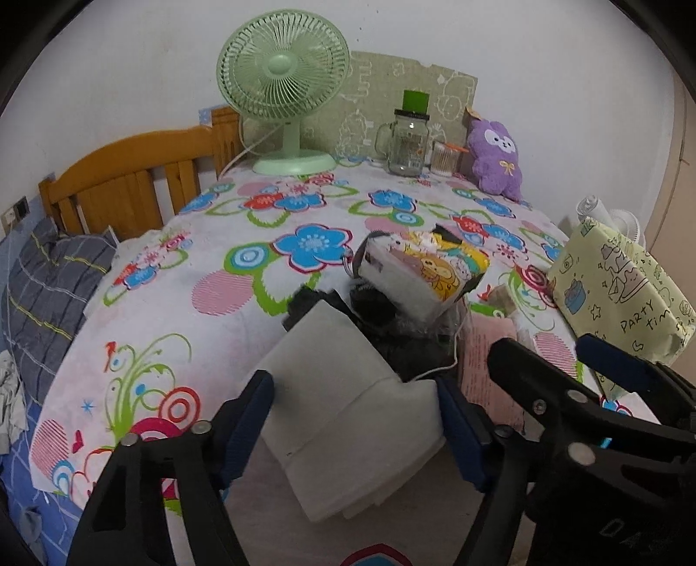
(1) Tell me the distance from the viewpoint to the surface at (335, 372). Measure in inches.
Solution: About 4.2 in.
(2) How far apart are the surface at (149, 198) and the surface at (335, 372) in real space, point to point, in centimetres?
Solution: About 80.8 cm.
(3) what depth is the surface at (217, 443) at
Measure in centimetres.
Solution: About 6.5 cm.
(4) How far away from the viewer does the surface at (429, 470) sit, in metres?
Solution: About 0.117 m.
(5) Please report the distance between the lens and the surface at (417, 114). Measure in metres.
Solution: About 0.400 m.
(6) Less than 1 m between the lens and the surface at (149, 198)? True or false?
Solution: True.
